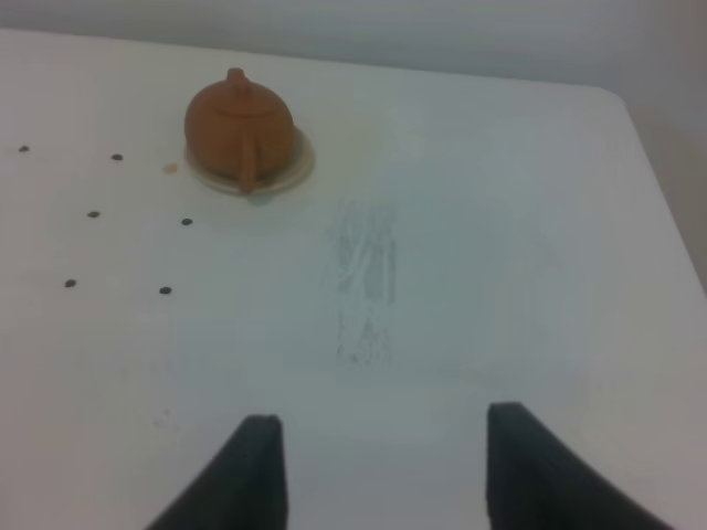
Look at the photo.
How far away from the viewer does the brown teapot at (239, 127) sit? Close to 52.7 cm.
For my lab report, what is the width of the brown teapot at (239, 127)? I'd put it at 8.9 cm.
